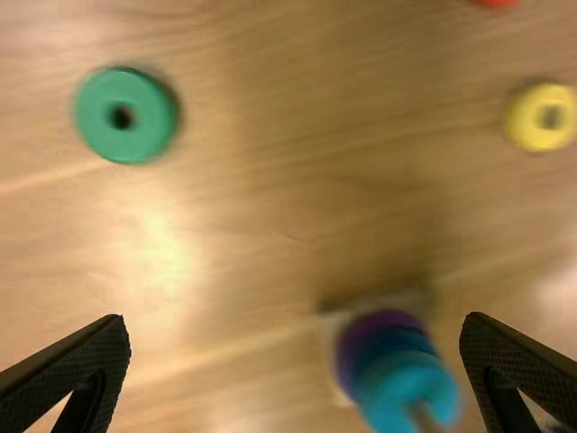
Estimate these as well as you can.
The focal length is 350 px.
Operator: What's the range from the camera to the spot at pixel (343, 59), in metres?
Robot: 0.233 metres
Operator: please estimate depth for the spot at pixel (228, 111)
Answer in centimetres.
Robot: 23.2 centimetres
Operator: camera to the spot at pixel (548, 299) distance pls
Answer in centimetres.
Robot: 30.4 centimetres
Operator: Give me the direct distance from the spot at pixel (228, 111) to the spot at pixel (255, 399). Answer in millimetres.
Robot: 229 millimetres
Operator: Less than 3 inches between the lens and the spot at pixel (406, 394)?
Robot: no
